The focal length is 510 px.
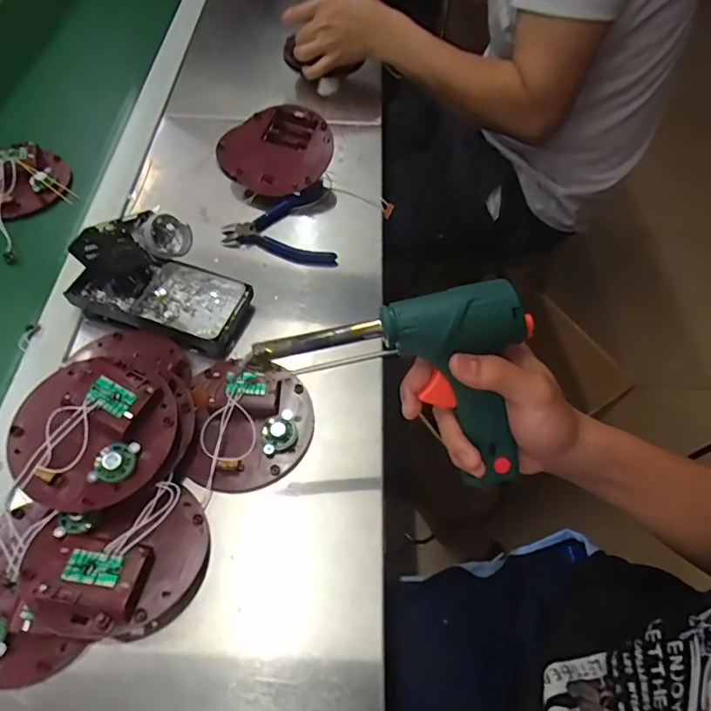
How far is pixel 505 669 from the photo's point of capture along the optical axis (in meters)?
0.465

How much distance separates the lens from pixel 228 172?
0.642 metres

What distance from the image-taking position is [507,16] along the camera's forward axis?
684 millimetres

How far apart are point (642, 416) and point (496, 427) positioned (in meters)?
1.350

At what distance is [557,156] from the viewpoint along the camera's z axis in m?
0.769

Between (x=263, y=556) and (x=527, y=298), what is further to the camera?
(x=527, y=298)

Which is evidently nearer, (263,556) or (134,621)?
(134,621)

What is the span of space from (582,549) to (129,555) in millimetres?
443

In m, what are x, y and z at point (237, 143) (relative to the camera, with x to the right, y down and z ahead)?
(-0.150, -0.269, 0.647)

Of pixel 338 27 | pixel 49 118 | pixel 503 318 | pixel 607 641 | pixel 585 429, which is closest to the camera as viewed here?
pixel 503 318

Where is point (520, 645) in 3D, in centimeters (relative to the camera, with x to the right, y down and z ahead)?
(15.2, 26.6, 46.9)

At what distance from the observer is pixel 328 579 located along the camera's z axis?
0.542 metres

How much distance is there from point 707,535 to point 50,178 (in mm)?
754

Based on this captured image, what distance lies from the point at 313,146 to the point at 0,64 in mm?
1025

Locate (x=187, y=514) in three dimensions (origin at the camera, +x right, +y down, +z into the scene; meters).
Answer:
(-0.131, 0.124, 0.398)

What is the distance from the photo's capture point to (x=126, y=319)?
0.494 m

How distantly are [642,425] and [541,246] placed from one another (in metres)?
0.736

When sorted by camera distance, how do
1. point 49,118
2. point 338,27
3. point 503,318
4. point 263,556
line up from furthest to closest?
point 49,118
point 338,27
point 263,556
point 503,318

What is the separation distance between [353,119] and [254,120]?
16.0cm

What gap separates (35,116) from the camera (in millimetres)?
1267

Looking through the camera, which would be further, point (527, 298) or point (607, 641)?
point (527, 298)

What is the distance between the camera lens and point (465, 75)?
0.725 m

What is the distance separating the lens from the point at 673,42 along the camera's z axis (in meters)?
0.663
